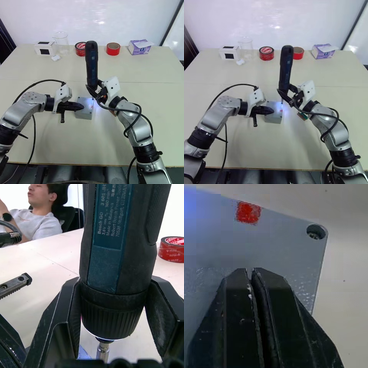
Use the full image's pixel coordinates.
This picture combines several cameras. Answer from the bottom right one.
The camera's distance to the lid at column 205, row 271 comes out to 0.10 meters.
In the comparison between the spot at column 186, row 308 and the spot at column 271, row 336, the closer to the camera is the spot at column 271, row 336.
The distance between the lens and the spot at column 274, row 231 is 0.11 meters.
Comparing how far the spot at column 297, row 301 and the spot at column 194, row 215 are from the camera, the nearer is the spot at column 297, row 301.
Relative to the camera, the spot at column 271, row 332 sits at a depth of 0.07 meters.
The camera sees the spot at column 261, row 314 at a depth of 0.08 meters.
